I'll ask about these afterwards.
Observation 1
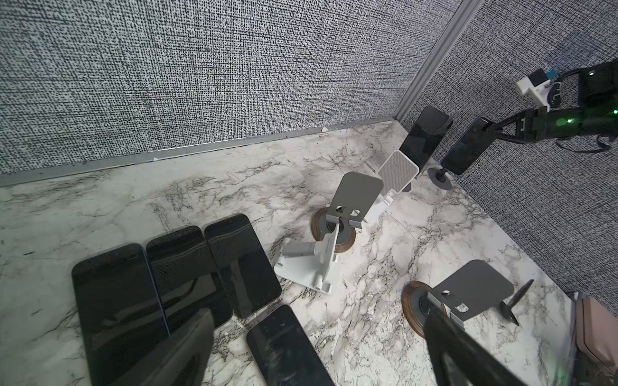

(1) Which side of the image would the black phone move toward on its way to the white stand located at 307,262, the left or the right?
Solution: right
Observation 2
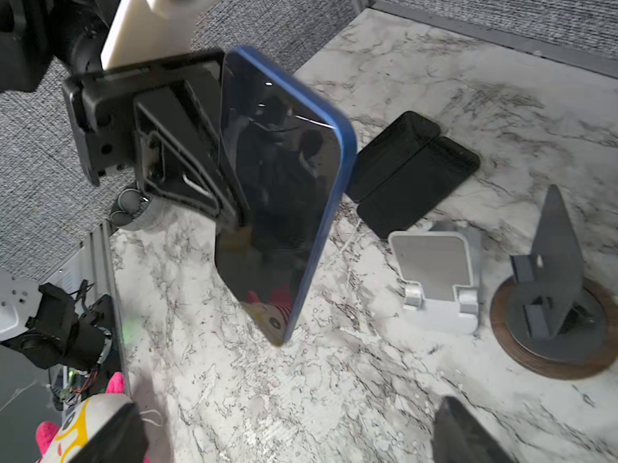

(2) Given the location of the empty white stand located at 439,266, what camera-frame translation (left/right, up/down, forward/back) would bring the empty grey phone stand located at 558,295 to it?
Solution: left by 4.1 centimetres / up by 0.7 centimetres / forward by 8.7 centimetres
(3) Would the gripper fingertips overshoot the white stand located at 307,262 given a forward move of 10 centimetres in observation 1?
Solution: no
